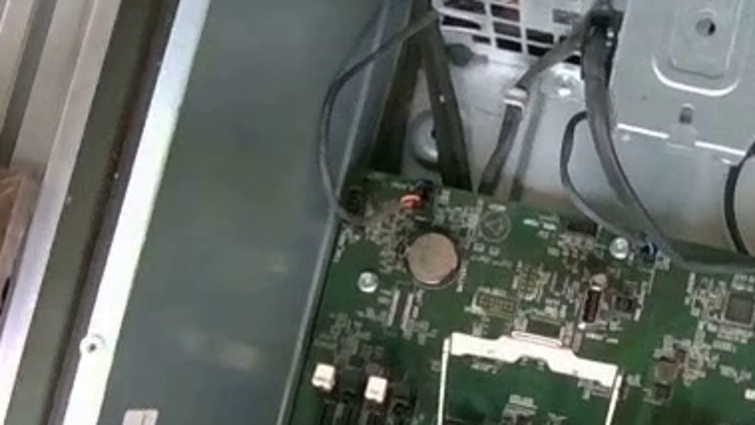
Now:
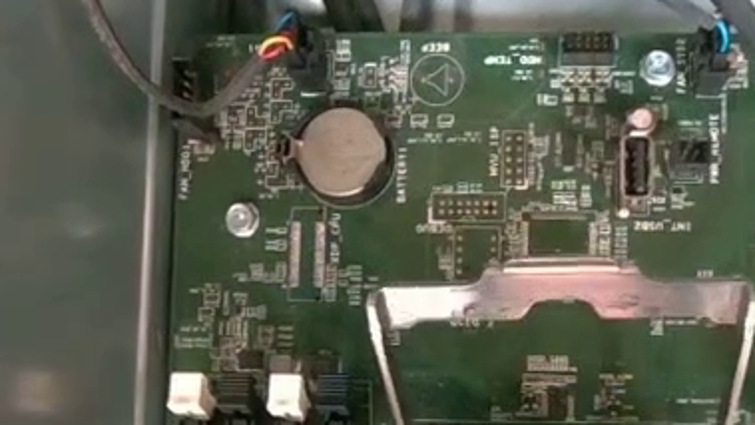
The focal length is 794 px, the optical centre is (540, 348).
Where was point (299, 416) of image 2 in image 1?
[380, 401]
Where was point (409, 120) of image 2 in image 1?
[473, 246]
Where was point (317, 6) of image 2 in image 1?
[433, 159]
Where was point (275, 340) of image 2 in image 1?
[372, 353]
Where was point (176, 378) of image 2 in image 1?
[319, 366]
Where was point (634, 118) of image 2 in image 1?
[597, 278]
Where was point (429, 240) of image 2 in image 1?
[470, 317]
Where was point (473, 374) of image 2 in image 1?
[478, 397]
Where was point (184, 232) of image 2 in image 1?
[333, 281]
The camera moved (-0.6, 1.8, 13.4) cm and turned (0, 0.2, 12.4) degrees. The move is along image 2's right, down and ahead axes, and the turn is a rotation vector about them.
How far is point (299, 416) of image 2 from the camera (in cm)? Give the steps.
Same point in image 1: (380, 401)
Lens distortion: small
Without the rotation = (380, 401) rotated by (0, -0.2, -12.4) degrees = (392, 434)
Shift in x = 392 - 299 = 93 px
Pixels from centre = 392 - 540 = -148 px
Depth = (focal length * move right - pixels from centre * move ahead) / shift = (794 * (-0.6) - (-148) * 13.4) / 93 = (-476.4 - (-1983.2)) / 93 = 1506.8 / 93 = 16.2 cm
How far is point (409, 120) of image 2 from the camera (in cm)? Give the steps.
Same point in image 1: (473, 246)
Lens distortion: small
Without the rotation = (473, 246) rotated by (0, -0.2, -12.4) degrees = (450, 263)
Shift in y = 263 - 120 = 143 px
Pixels from centre = 263 - 348 = -85 px
Depth = (focal length * move down - pixels from centre * move ahead) / shift = (794 * 1.8 - (-85) * 13.4) / 143 = (1429.2 - (-1139)) / 143 = 2568.2 / 143 = 18.0 cm
